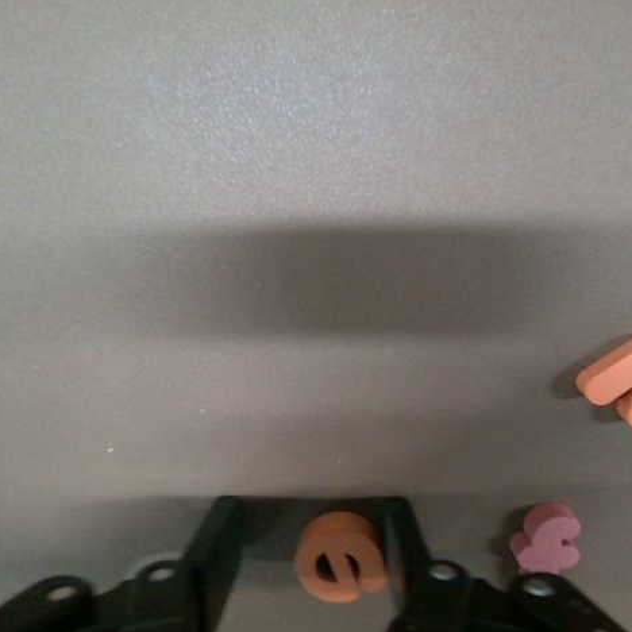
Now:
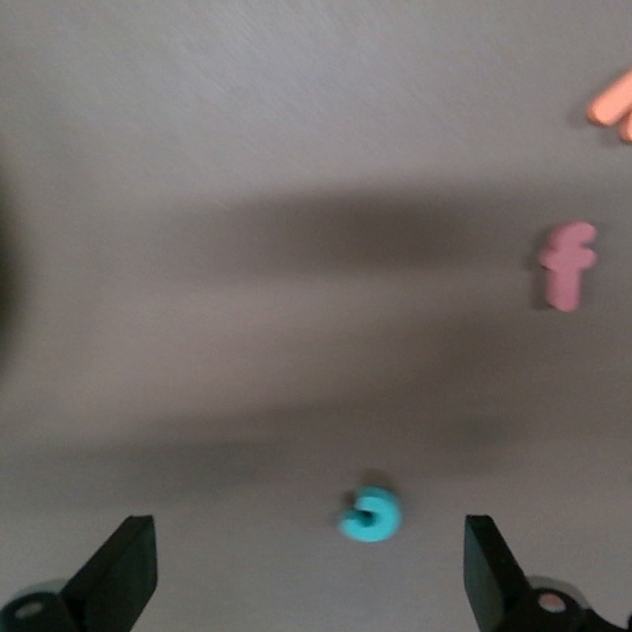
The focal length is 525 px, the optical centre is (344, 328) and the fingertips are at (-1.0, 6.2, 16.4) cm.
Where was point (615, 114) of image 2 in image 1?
[610, 395]
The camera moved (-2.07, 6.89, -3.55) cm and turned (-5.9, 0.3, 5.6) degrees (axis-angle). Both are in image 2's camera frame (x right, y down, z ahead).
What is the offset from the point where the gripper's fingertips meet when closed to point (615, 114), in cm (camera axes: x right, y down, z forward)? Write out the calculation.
Same point in image 1: (610, 395)
Lens distortion: small
Corrected for the turn = (610, 395) rotated by (5.9, -0.3, -5.6) degrees = (608, 315)
Parallax in y = 315 − 114 = 201 px
Pixels from centre = 315 − 328 = -13 px
Depth = (focal length × move down − pixels from centre × move ahead) ÷ parallax = (525 × 6.89 − (-13) × (-3.55)) ÷ 201 = (3617.25 − 46.15) ÷ 201 = 3571.1 ÷ 201 = 17.8 cm
Right of the camera ≈ 9.3 cm
Down from the camera ≈ -7.4 cm
From the fingertips = (right, down, depth) − fingertips = (9.3, -7.4, 17.8) − (-1.0, 6.2, 16.4) = (10.3, -13.6, 1.4) cm
Between the fingers? no
